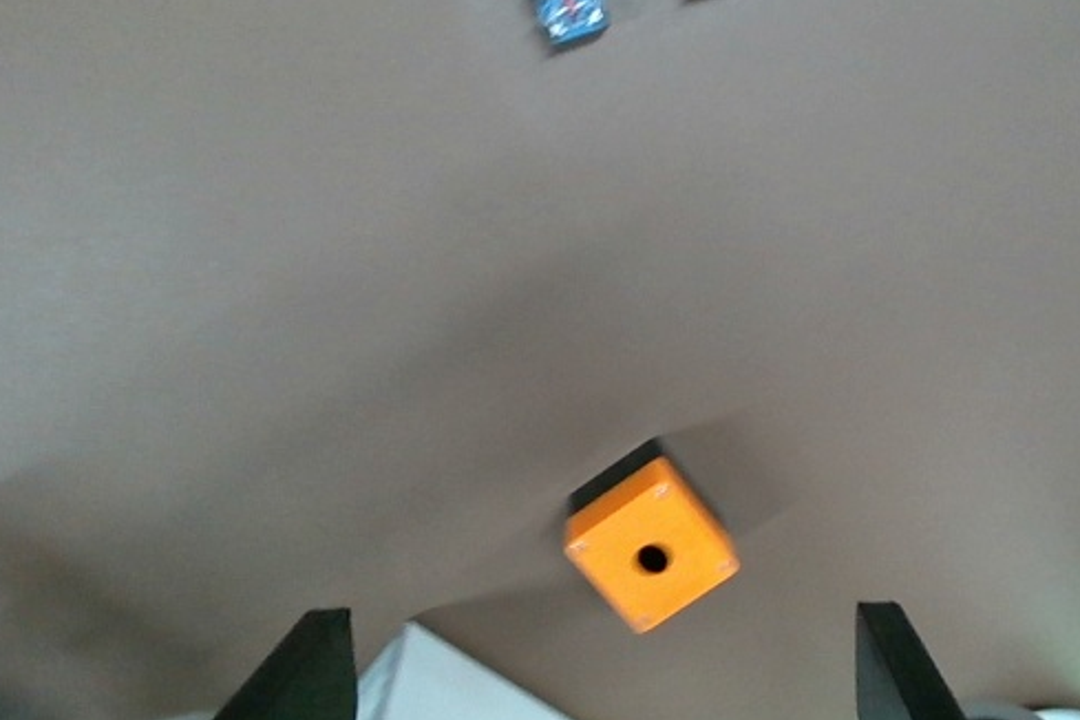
Tell me how wide the orange box is. [cm] Tell me briefly.
About 8.2 cm.
In this picture, how far from the camera is the orange box? [cm] Tell me briefly.
51.6 cm, roughly.
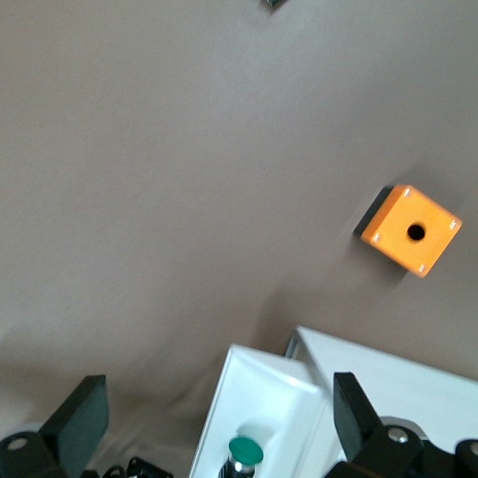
In this picture, how far from the camera is the green cap? [cm] Tell me briefly.
40.3 cm, roughly.
